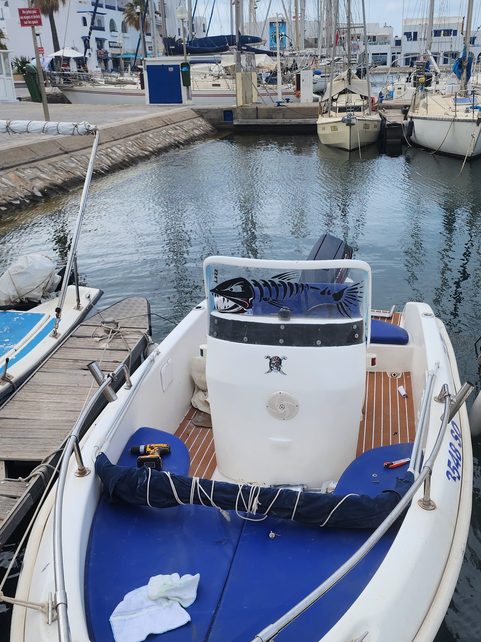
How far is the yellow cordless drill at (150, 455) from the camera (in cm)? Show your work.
Endpoints: (129, 450), (170, 450)
Actual size ≈ 28.4 cm
Apparent size = 170 - 129 = 41 px
Focal length ≈ 580 px
Depth = focal length · actual size / apparent size = 580 · 28.4 / 41 = 401.8 cm
